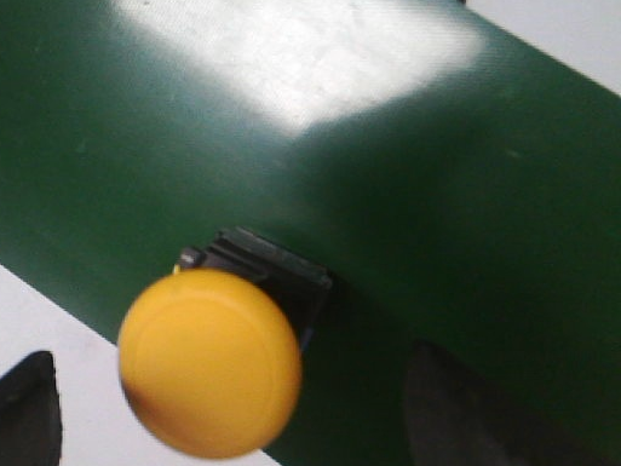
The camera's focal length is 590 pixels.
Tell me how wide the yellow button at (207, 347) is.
approx. 0.034 m
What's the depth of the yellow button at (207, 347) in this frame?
approx. 0.109 m
